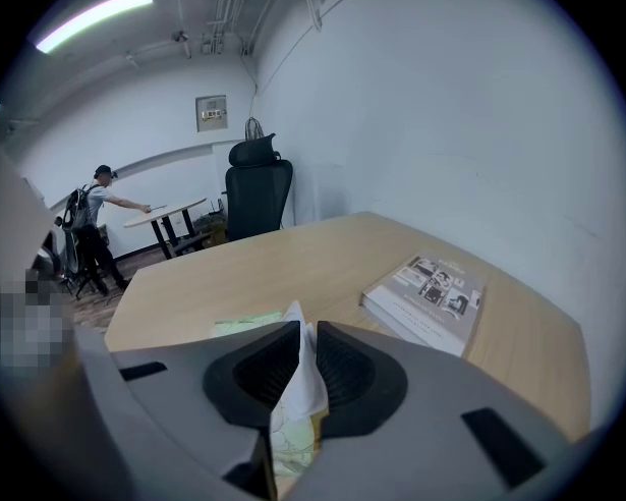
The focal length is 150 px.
Operator: The point at <399, 300> is how far from the point at <385, 208> (centimeters)?
Robot: around 58.0cm
Operator: Checking: how far is the point at <201, 214> from my camera right now (centimeters)?
Robot: around 223.1cm
Operator: From the camera, how far is the point at <385, 208> (centimeters)?
Robot: around 68.5cm
Operator: How much distance separates the camera from the point at <259, 242> (centimeters)?
Robot: around 48.1cm
